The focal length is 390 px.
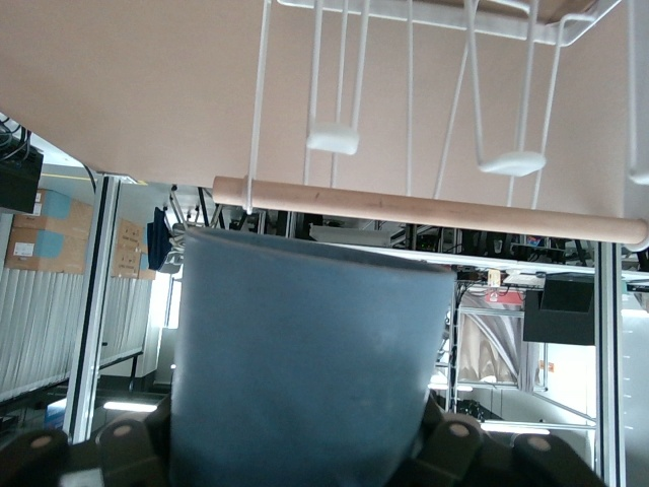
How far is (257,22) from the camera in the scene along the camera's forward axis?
1.062 ft

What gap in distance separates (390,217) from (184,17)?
10.44 inches

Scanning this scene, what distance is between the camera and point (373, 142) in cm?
55.6

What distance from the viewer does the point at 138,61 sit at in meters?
0.40

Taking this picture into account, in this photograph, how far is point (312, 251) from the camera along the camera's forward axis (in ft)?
0.40

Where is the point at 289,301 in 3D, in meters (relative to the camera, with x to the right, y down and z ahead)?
(-0.009, 0.012, 0.089)

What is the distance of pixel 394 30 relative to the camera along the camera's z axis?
0.32m

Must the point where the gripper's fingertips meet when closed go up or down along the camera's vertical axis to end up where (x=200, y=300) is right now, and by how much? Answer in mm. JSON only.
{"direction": "up", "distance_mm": 49}

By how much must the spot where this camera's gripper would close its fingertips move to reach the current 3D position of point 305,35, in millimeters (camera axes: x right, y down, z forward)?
(-9, -245, 171)

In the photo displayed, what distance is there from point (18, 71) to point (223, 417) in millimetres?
525

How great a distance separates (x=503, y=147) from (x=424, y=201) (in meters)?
0.41

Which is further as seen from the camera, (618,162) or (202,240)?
(618,162)

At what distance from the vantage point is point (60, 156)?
797 millimetres

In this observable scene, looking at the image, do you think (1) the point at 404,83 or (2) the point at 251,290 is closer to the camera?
(2) the point at 251,290

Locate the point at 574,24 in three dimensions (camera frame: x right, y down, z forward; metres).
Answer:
(0.180, -0.163, 0.284)

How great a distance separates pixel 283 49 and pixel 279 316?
13.11 inches

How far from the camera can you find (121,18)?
33.2 cm

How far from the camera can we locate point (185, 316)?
3.96 inches

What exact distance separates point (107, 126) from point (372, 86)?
406mm

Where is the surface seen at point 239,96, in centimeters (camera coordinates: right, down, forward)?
(-10.2, -17.5, 45.4)

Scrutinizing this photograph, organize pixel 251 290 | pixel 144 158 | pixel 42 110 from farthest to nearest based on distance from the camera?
pixel 144 158 → pixel 42 110 → pixel 251 290

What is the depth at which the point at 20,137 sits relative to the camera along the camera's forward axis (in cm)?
66.0

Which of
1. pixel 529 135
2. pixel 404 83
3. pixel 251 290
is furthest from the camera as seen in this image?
pixel 529 135

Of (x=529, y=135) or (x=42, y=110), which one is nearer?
(x=529, y=135)

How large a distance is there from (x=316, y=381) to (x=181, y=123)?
53.1 cm

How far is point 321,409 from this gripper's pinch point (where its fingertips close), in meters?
0.07

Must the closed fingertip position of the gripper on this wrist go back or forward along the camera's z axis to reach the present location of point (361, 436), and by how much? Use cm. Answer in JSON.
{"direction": "back", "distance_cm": 6.7}
